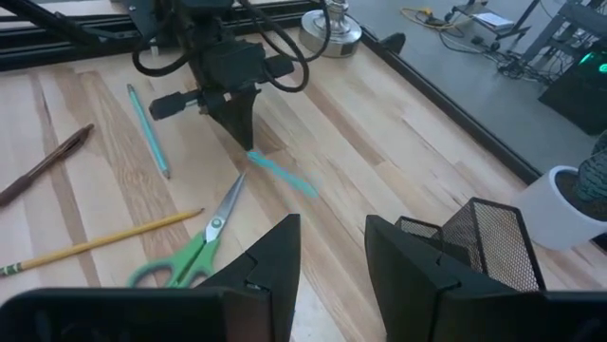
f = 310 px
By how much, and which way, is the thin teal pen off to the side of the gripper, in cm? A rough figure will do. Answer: 21 left
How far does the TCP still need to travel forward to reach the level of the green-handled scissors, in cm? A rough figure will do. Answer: 16
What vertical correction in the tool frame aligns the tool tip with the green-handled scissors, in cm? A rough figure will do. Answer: 14 down
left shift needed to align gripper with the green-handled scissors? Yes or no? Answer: yes
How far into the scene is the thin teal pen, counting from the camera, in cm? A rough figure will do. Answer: 40
